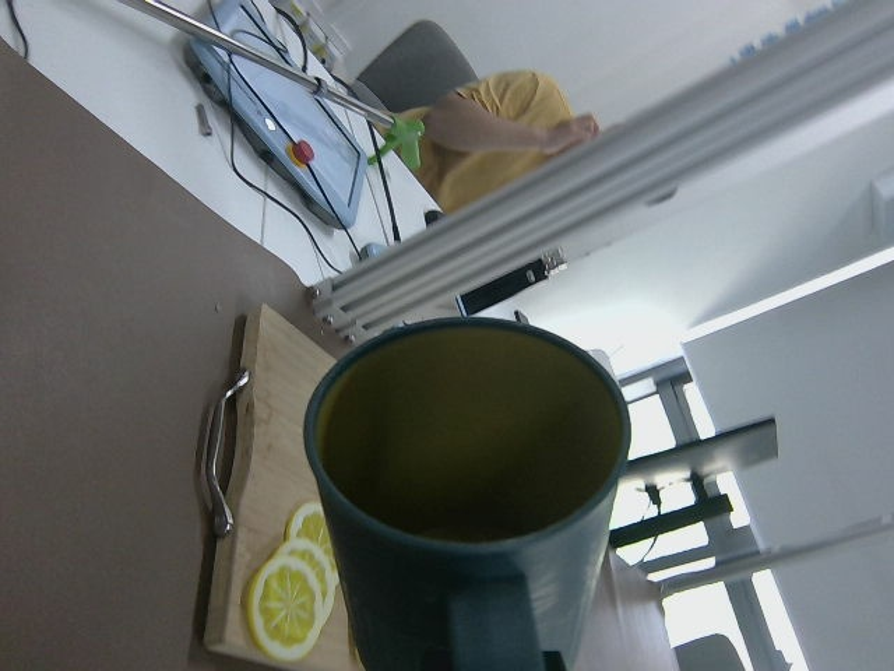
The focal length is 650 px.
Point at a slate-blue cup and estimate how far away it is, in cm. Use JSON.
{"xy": [467, 441], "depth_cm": 19.0}
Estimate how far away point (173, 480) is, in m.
0.378
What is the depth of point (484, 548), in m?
0.114
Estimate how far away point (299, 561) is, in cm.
40.8
